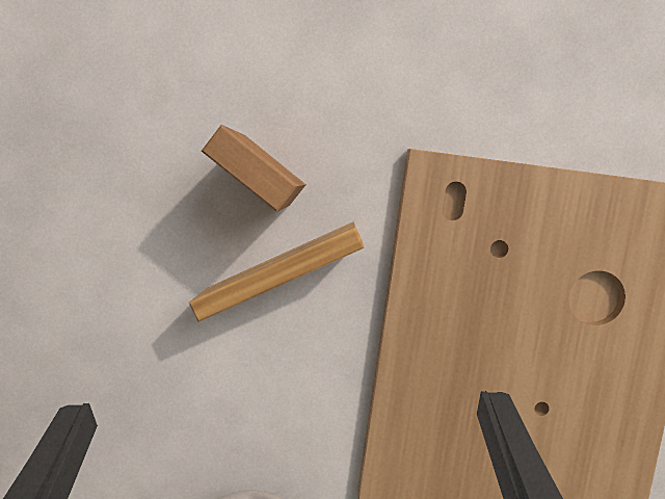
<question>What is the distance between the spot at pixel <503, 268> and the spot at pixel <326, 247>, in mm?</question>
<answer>82 millimetres</answer>
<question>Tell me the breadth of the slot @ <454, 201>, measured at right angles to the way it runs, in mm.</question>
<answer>9 millimetres</answer>
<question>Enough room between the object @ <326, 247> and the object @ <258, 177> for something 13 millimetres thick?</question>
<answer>yes</answer>
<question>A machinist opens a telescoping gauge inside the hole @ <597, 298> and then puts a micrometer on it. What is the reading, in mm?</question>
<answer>25 millimetres</answer>
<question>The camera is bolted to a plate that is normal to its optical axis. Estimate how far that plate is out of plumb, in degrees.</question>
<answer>83 deg</answer>
